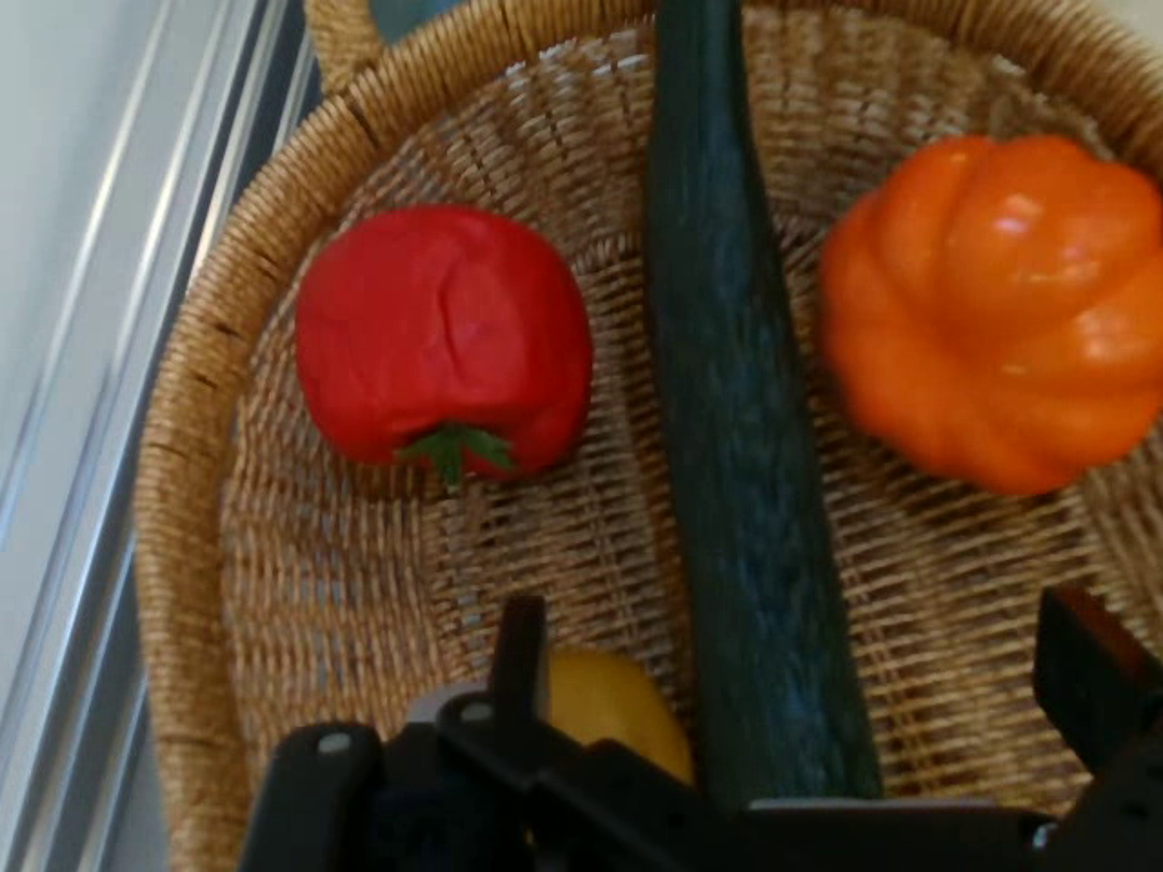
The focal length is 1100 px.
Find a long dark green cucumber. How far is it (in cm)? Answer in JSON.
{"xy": [738, 420], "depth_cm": 24.9}
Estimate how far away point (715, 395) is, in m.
0.25
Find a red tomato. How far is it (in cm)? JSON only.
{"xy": [447, 335], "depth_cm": 26.5}
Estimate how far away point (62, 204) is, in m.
0.45
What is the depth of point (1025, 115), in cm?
26.8
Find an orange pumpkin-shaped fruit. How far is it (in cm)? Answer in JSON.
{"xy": [1002, 300], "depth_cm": 22.5}
